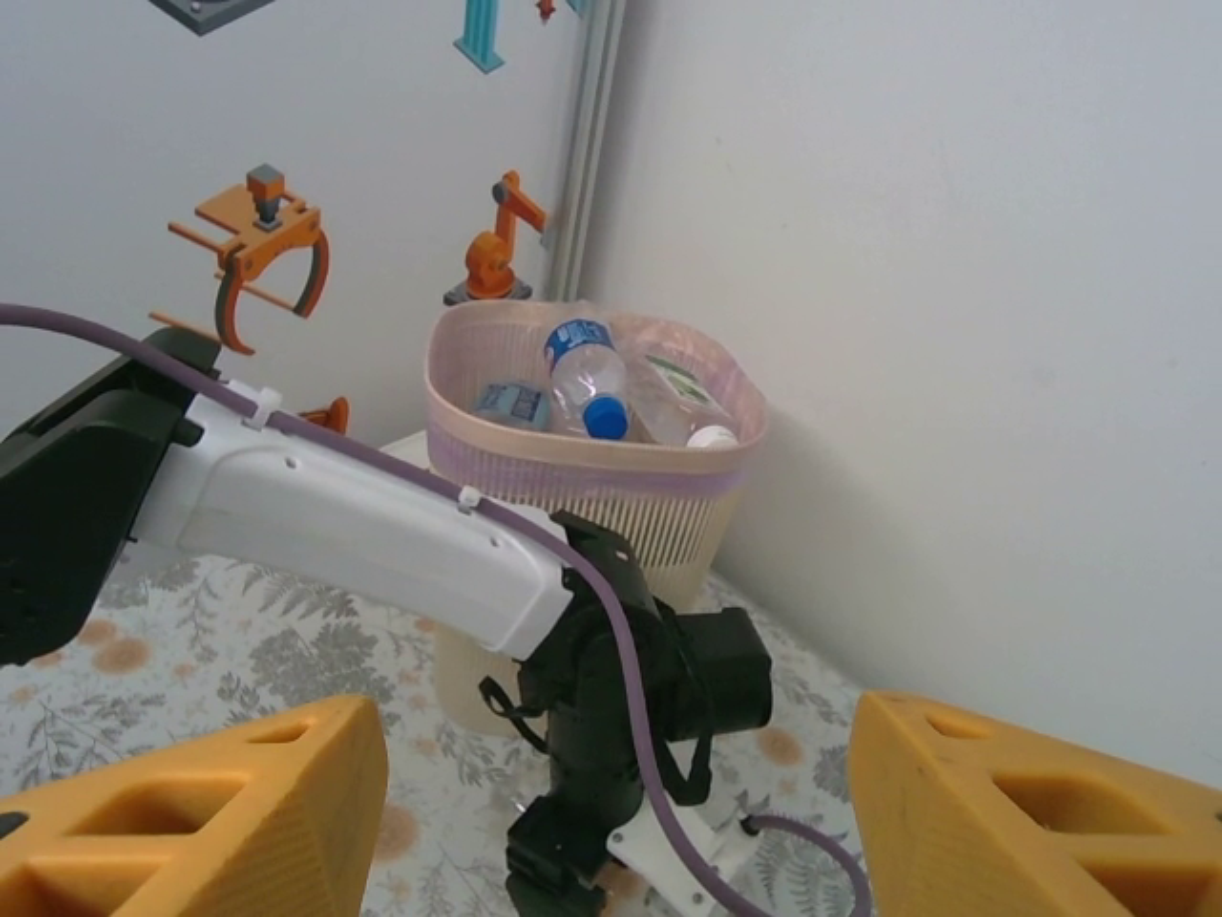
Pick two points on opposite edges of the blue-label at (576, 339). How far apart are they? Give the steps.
Real span ~ 5.1 cm
Edges: (545, 351), (606, 329)
Span in pixels = sqrt((606 - 545)**2 + (351 - 329)**2) = 65 px
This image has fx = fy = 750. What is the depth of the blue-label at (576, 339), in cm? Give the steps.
Depth = focal length * real span / span in pixels = 750 * 5.1 / 65 = 58.8 cm
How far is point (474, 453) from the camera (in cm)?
47.9
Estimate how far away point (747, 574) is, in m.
0.900
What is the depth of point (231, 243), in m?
0.701
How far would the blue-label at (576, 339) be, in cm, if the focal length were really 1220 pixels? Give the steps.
Depth = focal length * real span / span in pixels = 1220 * 5.1 / 65 = 95.7 cm
